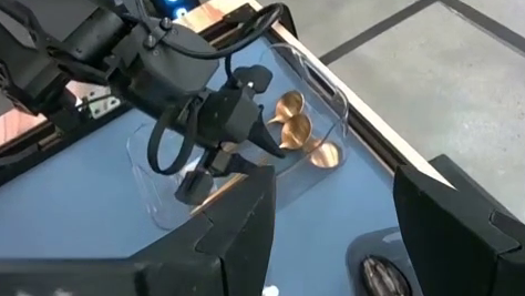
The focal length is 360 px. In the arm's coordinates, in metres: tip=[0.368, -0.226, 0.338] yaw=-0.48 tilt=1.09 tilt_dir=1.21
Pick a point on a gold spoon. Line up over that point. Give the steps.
Gold spoon: pixel (290, 103)
Going straight down, the gripper lands: below the image
Gap right in the image: about -0.102 m
Gap up in the image: about 0.315 m
Image right, in the arm's axes = (cos(yaw), sin(yaw)) = (cos(-0.48), sin(-0.48)) = (0.887, -0.462)
Image up, in the arm's axes = (-sin(yaw), cos(yaw)) = (0.462, 0.887)
Move = gap right * image right + gap up * image up = -0.102 * (0.887, -0.462) + 0.315 * (0.462, 0.887) = (0.055, 0.327) m
New position = tip + move = (0.368, -0.226) + (0.055, 0.327) = (0.423, 0.101) m
Distance to move = sqrt(0.055^2 + 0.327^2) = 0.332 m
Already lined up (within 0.02 m)? 0.332 >= 0.02, so no
